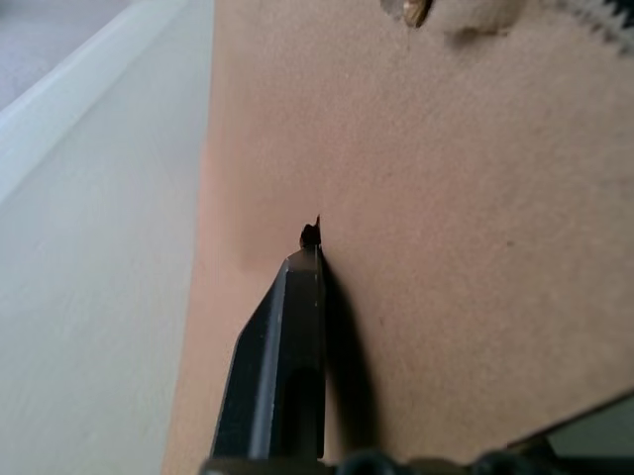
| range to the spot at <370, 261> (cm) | 7.4 |
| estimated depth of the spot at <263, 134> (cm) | 12.2 |
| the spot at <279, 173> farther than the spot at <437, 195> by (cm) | 5.0 |
